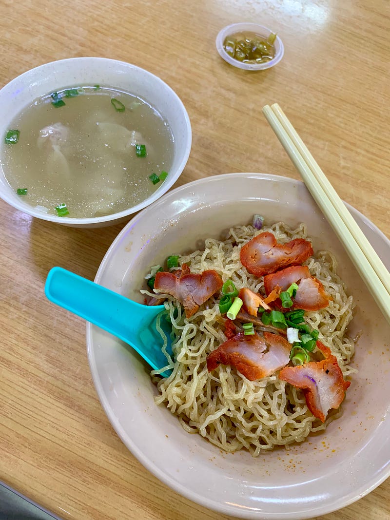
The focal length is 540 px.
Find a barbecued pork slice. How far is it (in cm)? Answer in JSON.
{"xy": [251, 354], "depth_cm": 34.1}
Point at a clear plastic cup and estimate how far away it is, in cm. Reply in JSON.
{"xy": [249, 29], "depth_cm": 53.2}
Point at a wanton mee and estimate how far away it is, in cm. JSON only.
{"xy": [254, 338], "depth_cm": 34.4}
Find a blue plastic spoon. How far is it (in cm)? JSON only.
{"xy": [111, 314], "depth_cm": 32.6}
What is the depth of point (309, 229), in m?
0.389
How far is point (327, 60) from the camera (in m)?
0.520
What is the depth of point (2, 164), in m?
0.400
